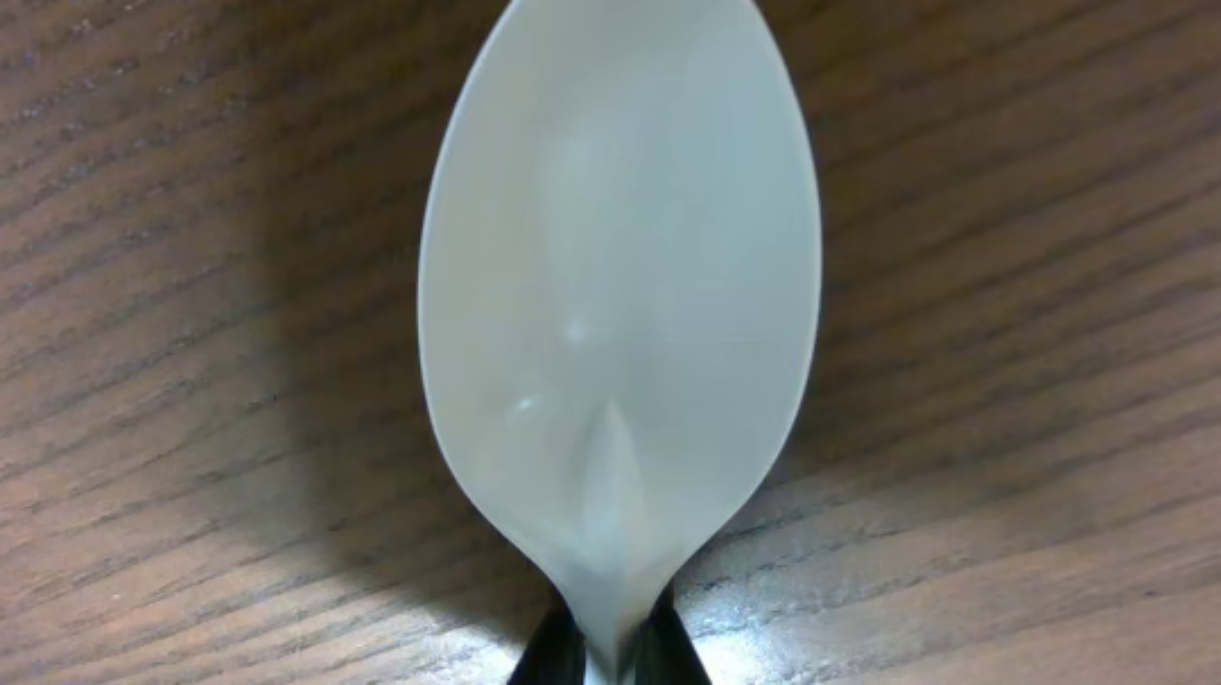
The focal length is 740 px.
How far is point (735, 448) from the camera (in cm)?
8.4
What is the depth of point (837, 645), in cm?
9.6
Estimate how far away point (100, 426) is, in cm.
8.6
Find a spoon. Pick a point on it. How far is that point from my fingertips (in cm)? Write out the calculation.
Where the fingertips would meet: pixel (602, 666), depth ≈ 9.5 cm
Spoon: pixel (622, 240), depth ≈ 7.6 cm
Ahead = object depth - fingertip depth = 7.6 - 9.5 = -1.9 cm
Right of the fingertips ≈ 0.2 cm
Down from the fingertips ≈ -5.1 cm
Distance = √(ahead² + right² + down²) = √((-1.9)² + 0.2² + (-5.1)²) = 5.4 cm
